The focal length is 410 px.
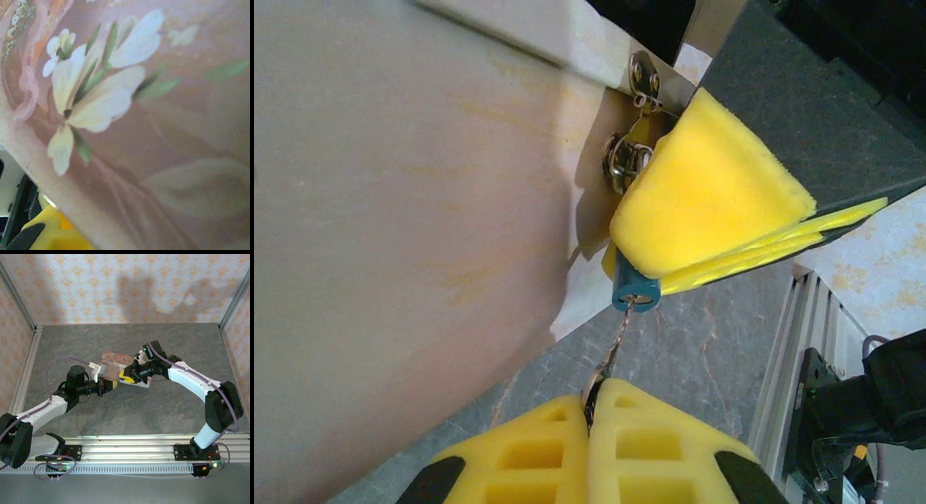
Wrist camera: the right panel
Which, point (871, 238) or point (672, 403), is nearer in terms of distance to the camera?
point (672, 403)

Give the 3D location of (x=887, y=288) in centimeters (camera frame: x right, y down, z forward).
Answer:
(48.2, 5.6, 65.2)

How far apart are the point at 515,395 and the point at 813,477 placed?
0.308 meters

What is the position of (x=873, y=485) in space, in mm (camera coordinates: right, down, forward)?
(317, 255, 450)

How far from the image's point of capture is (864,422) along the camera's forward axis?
15.55 inches

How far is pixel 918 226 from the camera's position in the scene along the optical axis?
0.600 meters

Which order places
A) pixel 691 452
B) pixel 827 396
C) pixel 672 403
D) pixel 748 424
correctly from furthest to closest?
pixel 827 396 > pixel 748 424 > pixel 672 403 > pixel 691 452

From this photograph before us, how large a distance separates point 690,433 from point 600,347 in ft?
0.822

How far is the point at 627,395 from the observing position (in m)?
0.084

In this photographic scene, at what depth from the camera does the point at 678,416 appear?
0.074 meters

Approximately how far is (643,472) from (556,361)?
23.1 cm

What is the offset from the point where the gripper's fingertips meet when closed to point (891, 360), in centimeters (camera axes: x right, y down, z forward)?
(29.4, 6.9, 30.0)

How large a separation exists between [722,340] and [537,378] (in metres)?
0.231

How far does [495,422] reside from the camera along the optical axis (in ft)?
0.778

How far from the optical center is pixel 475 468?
0.063 metres

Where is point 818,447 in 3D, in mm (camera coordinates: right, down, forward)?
(228, 191, 400)

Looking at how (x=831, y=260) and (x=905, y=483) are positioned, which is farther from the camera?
(x=831, y=260)

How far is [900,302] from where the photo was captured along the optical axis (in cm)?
65.0

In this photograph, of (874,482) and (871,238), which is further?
(871,238)

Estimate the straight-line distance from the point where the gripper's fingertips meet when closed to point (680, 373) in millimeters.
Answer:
282

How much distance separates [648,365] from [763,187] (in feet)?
0.903

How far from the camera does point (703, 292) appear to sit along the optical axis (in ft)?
1.460

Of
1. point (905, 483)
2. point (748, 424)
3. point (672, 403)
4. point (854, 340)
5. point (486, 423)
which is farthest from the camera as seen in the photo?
point (854, 340)

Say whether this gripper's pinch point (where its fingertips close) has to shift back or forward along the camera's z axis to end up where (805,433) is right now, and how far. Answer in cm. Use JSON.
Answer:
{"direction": "forward", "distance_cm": 31.6}

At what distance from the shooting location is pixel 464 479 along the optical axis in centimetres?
6.1

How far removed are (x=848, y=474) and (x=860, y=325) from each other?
0.337m

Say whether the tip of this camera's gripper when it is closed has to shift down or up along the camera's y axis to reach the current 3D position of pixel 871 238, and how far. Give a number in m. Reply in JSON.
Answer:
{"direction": "up", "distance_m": 0.057}
